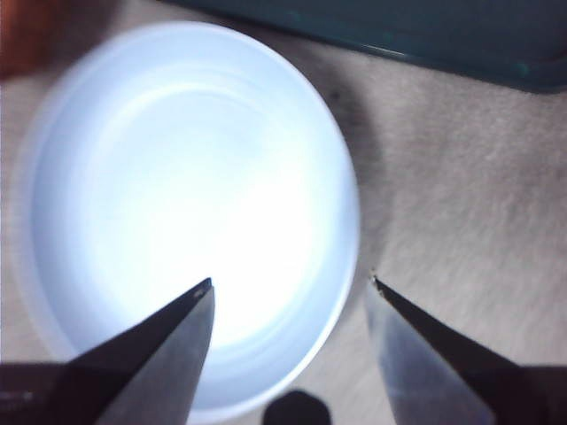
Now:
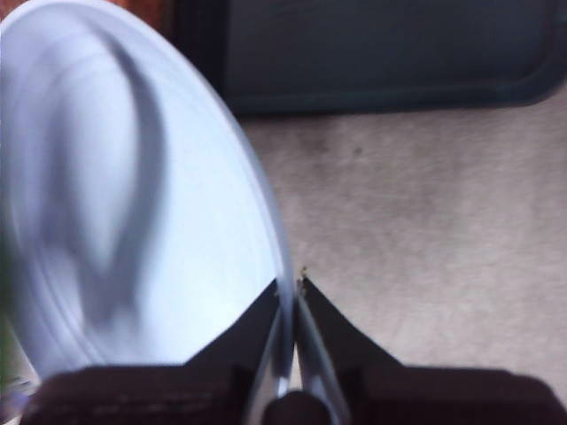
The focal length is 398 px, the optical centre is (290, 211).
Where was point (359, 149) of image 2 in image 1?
[337, 94]
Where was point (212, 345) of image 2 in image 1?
on the gripper
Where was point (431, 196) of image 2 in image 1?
[406, 169]
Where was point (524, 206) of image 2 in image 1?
[502, 204]
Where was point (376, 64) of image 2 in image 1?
out of view
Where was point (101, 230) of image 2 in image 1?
out of view
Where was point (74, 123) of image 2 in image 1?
out of view
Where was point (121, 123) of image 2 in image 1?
out of view
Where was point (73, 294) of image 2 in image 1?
out of view
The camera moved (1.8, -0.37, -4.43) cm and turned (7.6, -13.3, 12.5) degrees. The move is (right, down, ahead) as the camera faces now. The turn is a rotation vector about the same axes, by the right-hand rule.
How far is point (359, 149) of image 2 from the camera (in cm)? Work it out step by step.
Same point in image 1: (337, 94)
Lens distortion: small
With the camera's turn undone = (337, 94) rotated by (-7.6, 13.3, -12.5) degrees = (409, 128)
Parallax in x = 409 - 359 = 50 px
Pixels from centre = 409 - 290 = 119 px
Depth = (focal length * move right - pixels from centre * move ahead) / parallax = (398 * 1.8 - 119 * (-4.43)) / 50 = (716.4 - (-527.17)) / 50 = 1243.57 / 50 = 24.9 cm
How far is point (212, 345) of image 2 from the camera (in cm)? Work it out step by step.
Same point in image 1: it moves with the camera, so can't triangulate
Depth ≈ 8.7 cm
